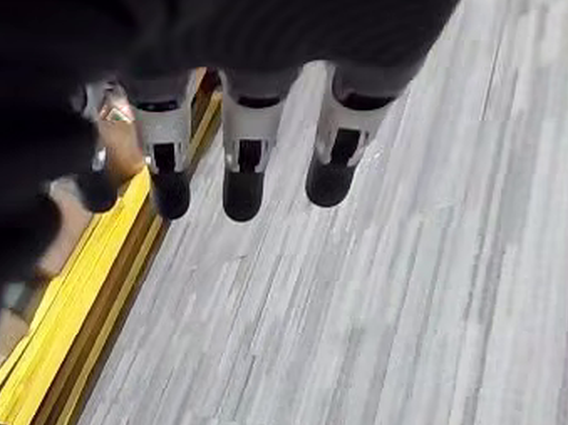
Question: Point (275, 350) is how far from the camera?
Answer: Approx. 1.050 metres.

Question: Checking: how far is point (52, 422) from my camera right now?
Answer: Approx. 1.479 metres.

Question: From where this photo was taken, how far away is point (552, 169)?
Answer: Approx. 0.903 metres.

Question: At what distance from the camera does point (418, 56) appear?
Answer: Approx. 0.098 metres.

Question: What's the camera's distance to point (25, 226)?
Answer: Approx. 0.073 metres.

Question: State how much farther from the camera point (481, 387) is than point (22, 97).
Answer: Approx. 0.695 metres.

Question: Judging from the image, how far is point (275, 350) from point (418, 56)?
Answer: Approx. 0.999 metres.

